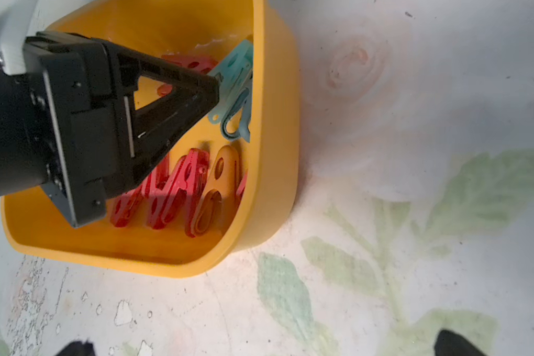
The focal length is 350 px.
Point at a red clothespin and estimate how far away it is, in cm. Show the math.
Position in the image: (182, 190)
Edges: (167, 223), (192, 148)
Size in pixels = √((192 − 167)² + (223 − 148)²) = 79 px
Physical size ≈ 5.6 cm
Distance from the camera = focal length × physical size ÷ size in pixels = 350 × 5.6 ÷ 79 = 24.8 cm
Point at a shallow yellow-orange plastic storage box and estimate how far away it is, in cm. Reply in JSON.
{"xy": [193, 7], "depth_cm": 24.0}
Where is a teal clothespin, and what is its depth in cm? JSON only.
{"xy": [231, 70], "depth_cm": 21.6}
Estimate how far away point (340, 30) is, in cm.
21.6
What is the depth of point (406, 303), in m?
0.17
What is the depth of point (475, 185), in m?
0.17
